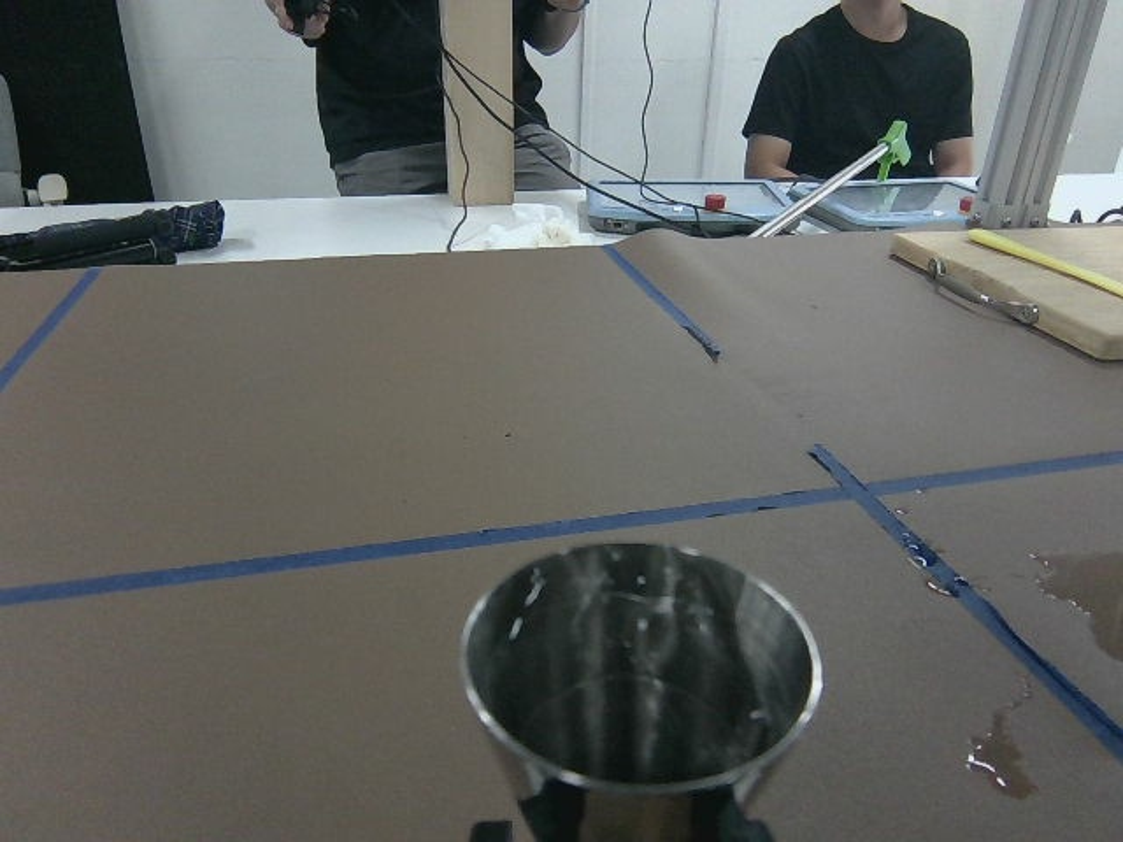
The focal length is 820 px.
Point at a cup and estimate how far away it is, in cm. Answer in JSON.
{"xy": [641, 676], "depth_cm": 15.8}
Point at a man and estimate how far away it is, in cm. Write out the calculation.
Position in the image: (867, 65)
Edge pixels: (758, 90), (970, 87)
Size in pixels = √((970 − 758)² + (90 − 87)²) = 212 px
Physical size ≈ 45.6 cm
Depth = focal length × physical size / size in pixels = 820 × 45.6 / 212 = 176.4 cm
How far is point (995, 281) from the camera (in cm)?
58.3
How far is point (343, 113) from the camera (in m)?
1.454
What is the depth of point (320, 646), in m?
0.274
